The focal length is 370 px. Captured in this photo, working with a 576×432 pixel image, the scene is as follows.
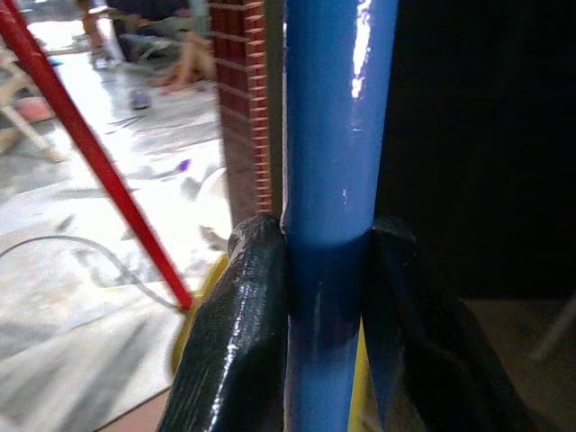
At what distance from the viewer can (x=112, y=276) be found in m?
1.19

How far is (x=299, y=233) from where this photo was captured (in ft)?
0.26

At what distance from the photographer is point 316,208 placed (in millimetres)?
76

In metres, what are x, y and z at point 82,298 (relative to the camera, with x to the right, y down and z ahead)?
(-0.612, 0.267, 1.111)

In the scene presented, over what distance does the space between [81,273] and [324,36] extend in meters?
1.35

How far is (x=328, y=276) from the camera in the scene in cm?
8.1

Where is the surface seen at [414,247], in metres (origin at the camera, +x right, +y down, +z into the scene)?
(0.026, 0.008, 0.075)

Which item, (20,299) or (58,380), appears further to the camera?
(20,299)

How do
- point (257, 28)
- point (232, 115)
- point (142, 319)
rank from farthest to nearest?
point (142, 319)
point (232, 115)
point (257, 28)

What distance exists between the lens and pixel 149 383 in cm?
89.1

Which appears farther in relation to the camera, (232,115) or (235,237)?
(232,115)

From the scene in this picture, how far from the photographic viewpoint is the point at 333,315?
0.09m

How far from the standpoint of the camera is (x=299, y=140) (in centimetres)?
7.4

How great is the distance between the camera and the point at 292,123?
0.07 metres

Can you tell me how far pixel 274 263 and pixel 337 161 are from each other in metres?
0.02

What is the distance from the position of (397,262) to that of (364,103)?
31mm

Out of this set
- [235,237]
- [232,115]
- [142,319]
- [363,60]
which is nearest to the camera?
[363,60]

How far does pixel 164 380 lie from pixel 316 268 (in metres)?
0.96

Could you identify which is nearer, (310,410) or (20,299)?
(310,410)

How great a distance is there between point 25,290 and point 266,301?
1.36 meters

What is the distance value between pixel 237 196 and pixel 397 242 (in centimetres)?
84.8

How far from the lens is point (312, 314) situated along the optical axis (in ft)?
0.28

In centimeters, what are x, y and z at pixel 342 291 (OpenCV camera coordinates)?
(1.3, 1.8, 8.3)
